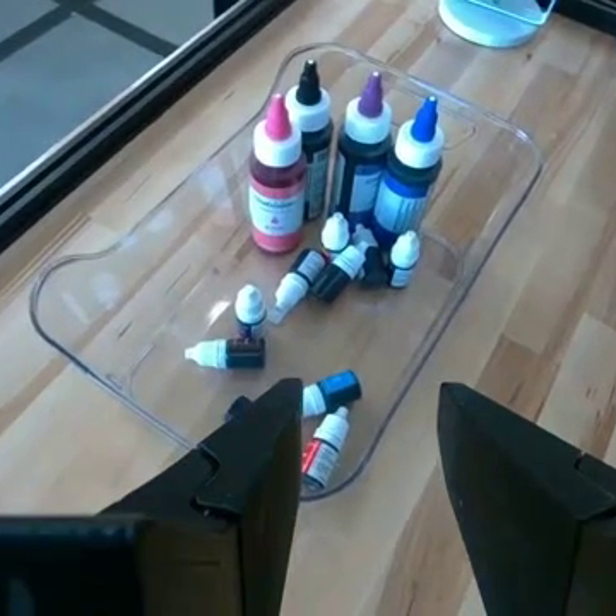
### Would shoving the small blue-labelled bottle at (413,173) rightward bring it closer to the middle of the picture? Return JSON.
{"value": "no"}

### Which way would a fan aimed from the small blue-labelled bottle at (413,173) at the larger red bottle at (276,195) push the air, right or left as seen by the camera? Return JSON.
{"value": "left"}

